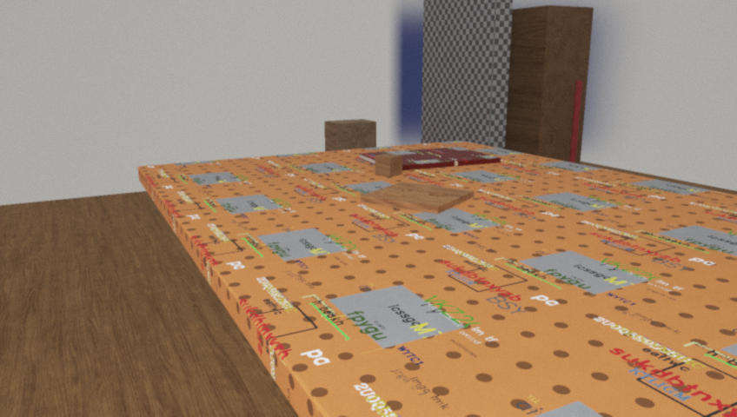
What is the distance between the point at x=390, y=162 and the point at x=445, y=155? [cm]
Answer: About 21.8 centimeters.
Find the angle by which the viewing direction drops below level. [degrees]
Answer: About 14°.
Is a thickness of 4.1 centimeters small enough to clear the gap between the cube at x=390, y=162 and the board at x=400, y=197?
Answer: Yep.
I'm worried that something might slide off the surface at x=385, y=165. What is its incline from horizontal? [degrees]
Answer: About 90°.
